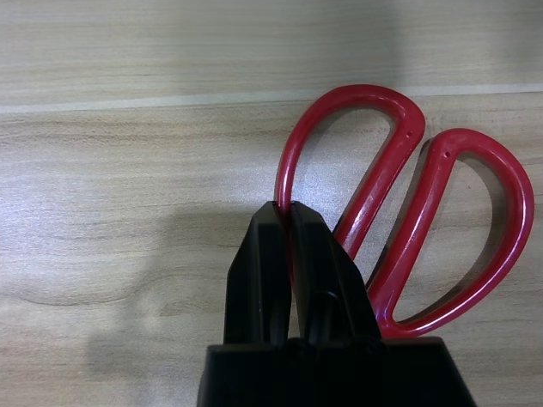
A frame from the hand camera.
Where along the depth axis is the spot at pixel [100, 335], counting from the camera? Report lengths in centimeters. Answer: 15.1 cm
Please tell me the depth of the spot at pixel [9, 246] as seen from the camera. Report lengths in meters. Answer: 0.152 m
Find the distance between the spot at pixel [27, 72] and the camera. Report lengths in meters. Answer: 0.154 m
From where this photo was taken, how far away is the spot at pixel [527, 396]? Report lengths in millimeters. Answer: 151 mm
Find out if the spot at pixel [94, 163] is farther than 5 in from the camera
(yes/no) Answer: yes
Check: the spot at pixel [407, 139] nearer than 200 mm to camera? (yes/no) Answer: yes
